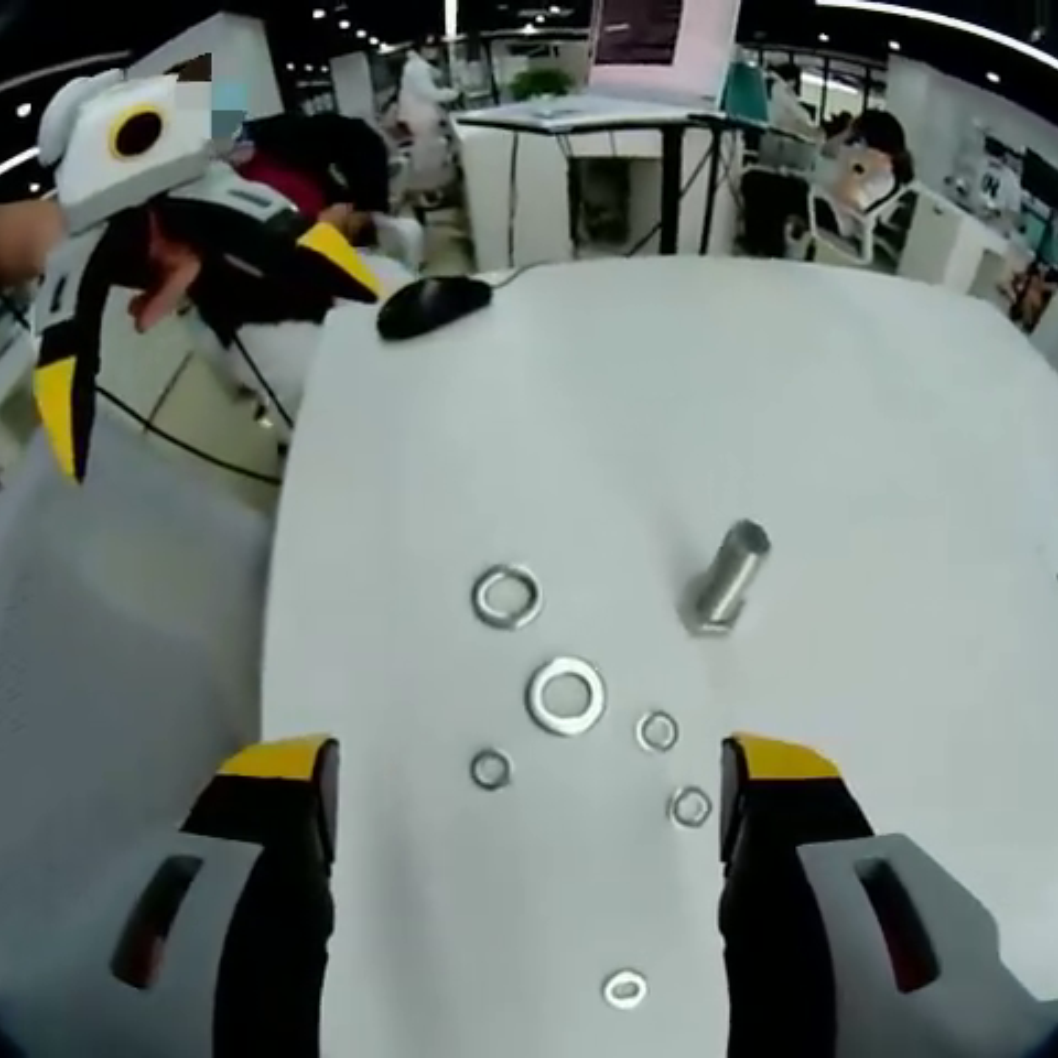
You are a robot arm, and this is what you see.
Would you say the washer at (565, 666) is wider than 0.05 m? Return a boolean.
False
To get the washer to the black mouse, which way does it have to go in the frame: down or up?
Up.
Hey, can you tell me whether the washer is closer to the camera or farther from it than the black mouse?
Closer.
